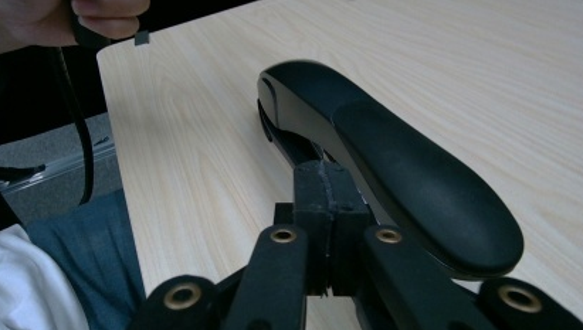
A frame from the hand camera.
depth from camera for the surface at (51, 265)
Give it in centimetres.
Maybe 24.6 cm.

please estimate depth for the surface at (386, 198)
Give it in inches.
Its depth is about 5.2 in.

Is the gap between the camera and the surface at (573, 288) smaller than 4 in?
no

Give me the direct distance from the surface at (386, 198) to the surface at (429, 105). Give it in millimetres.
Straight line: 187 mm.

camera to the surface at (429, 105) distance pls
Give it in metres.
Depth: 0.284 m.

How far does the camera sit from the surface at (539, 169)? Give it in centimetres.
22.0 cm, roughly.

